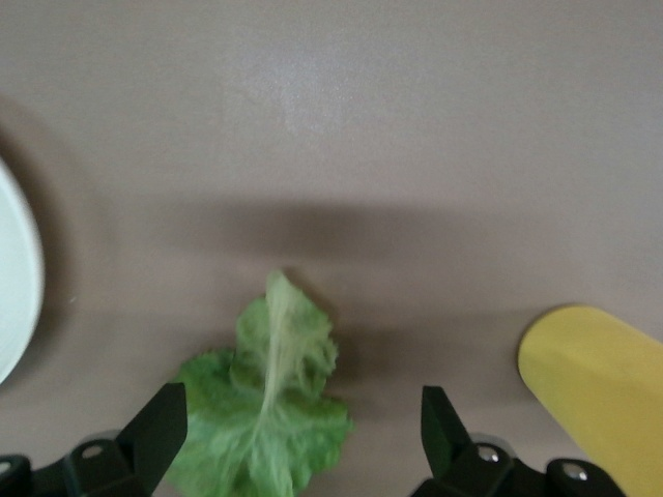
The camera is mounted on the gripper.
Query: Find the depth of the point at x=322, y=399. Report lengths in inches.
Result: Roughly 9.4 in
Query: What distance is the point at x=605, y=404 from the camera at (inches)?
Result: Roughly 6.7 in
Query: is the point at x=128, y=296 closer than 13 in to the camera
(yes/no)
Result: Yes
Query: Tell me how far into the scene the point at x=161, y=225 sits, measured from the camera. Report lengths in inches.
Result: Roughly 8.7 in
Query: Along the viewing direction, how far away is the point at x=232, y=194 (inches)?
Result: Roughly 8.6 in
